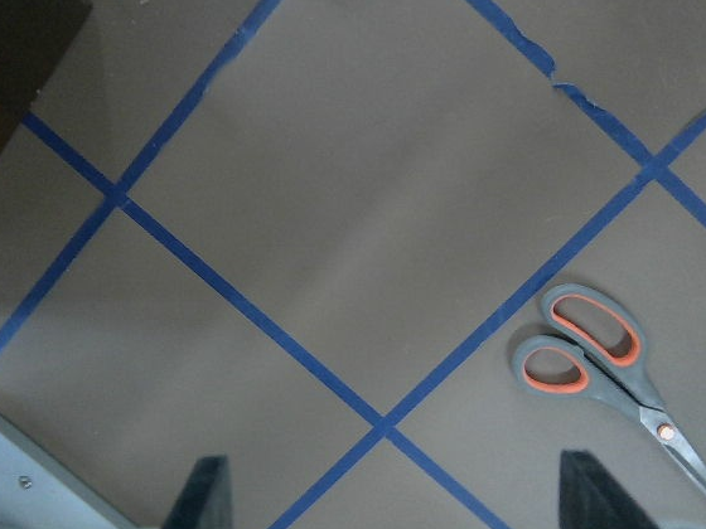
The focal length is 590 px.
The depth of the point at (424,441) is 40.2 centimetres.
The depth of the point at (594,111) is 34.8 centimetres.
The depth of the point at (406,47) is 34.9 centimetres.
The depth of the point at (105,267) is 39.4 centimetres.
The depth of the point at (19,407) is 42.2 centimetres.
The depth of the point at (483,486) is 40.5 centimetres.
